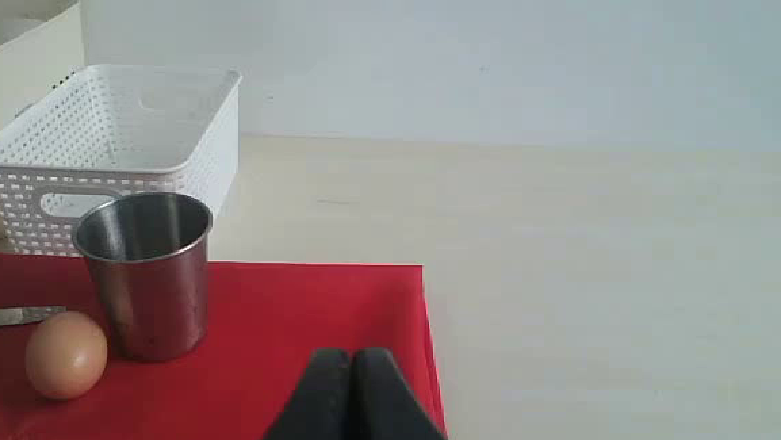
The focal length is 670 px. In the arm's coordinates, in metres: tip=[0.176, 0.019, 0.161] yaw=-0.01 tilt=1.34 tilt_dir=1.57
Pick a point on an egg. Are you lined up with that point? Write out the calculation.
Egg: pixel (68, 352)
Spot straight below the gripper: below the picture
Error right in the picture ≈ -0.148 m
Error up in the picture ≈ 0.176 m
Picture right, in the arm's axes = (cos(yaw), sin(yaw)) = (cos(-0.01), sin(-0.01)) = (1.000, -0.010)
Picture up, in the arm's axes = (-sin(yaw), cos(yaw)) = (0.010, 1.000)
Move = error right · picture right + error up · picture up = -0.148 · (1.000, -0.010) + 0.176 · (0.010, 1.000) = (-0.146, 0.177) m
Goal = tip + move = (0.176, 0.019) + (-0.146, 0.177) = (0.030, 0.196) m
Length of the move = √((-0.146)² + 0.177²) = 0.229 m
Lined up (within 0.02 m)? 0.229 ≥ 0.02, so no
